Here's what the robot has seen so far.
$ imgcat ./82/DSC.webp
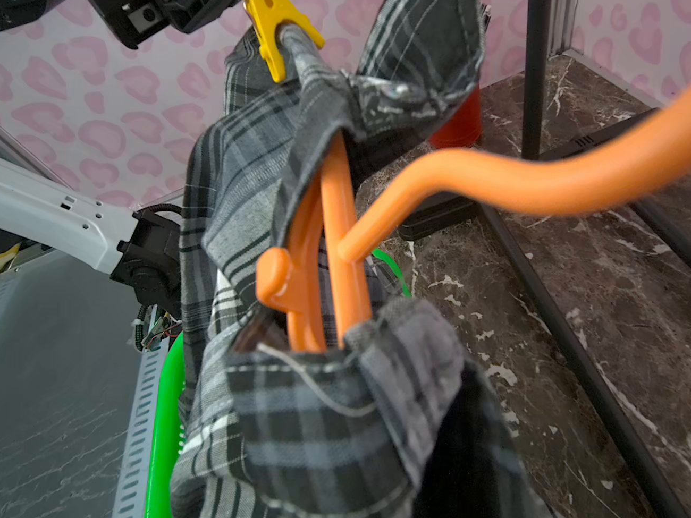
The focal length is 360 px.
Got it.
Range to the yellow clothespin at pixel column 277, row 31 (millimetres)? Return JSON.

{"value_mm": 154}

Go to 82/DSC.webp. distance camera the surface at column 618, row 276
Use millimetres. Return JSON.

{"value_mm": 378}

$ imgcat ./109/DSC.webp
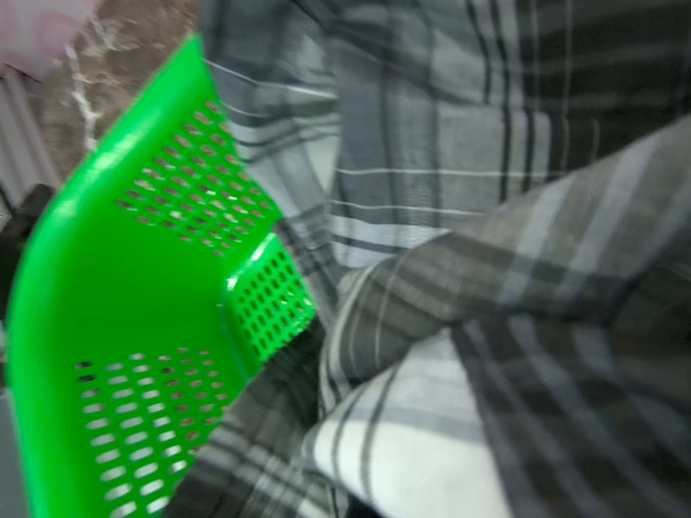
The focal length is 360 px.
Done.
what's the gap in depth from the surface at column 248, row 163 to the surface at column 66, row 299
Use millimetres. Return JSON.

{"value_mm": 45}

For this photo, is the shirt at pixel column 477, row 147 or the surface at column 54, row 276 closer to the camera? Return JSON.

{"value": "shirt at pixel column 477, row 147"}

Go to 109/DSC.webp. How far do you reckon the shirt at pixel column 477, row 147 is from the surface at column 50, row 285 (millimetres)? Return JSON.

{"value_mm": 200}

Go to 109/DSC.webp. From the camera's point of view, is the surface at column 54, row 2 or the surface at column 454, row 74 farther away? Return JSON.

{"value": "surface at column 54, row 2"}

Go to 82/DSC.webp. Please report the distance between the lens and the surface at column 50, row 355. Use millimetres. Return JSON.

{"value_mm": 614}

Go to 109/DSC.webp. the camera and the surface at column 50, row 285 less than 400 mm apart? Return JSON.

{"value": true}

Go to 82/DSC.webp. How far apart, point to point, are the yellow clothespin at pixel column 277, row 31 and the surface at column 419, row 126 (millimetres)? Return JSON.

{"value_mm": 96}

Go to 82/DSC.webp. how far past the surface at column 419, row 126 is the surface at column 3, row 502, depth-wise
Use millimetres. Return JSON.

{"value_mm": 390}

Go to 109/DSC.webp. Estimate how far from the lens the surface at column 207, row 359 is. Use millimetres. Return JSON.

{"value_mm": 223}

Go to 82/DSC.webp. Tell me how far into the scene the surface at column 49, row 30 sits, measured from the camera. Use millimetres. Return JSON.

{"value_mm": 570}

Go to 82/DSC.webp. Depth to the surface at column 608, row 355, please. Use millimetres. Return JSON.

{"value_mm": 340}

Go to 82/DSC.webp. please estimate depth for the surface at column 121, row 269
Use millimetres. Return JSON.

{"value_mm": 441}

